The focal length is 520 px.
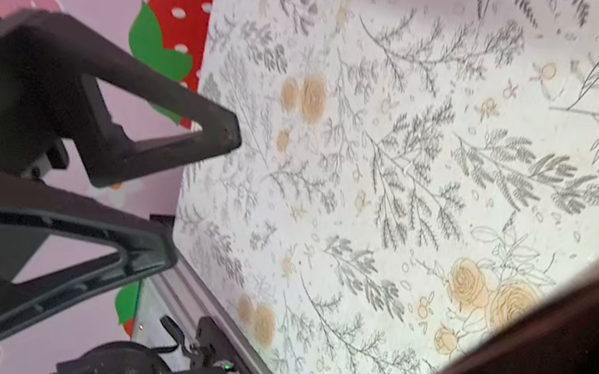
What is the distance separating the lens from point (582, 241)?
0.767 ft

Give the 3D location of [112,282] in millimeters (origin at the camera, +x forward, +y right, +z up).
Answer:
(183, -57, -30)

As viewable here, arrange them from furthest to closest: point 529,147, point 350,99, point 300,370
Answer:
point 300,370
point 350,99
point 529,147

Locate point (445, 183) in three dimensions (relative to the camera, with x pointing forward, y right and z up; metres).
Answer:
(0.319, 0.093, 0.003)

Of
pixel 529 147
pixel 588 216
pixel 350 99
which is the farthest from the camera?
pixel 350 99

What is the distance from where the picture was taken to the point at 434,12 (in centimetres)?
34.2

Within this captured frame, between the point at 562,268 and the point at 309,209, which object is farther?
the point at 309,209

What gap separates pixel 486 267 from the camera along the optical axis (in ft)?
0.930

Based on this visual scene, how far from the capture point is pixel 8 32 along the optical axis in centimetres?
22.6

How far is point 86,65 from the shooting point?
22.9 cm

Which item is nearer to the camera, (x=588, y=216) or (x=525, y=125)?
(x=588, y=216)

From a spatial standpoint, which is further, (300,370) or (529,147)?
(300,370)

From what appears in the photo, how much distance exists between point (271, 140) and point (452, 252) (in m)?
0.250

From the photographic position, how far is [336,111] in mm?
429

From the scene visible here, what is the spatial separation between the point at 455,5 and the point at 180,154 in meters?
0.196

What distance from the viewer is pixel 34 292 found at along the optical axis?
7.33 inches

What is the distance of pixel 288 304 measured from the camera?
46.8 centimetres

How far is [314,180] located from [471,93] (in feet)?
0.571

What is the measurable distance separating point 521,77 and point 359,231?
16.5 centimetres

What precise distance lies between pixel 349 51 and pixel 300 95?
0.074 metres

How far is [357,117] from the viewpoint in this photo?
1.325ft

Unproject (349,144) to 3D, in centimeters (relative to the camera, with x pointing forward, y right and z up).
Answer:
(41.0, 4.1, 2.9)

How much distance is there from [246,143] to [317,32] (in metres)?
0.142
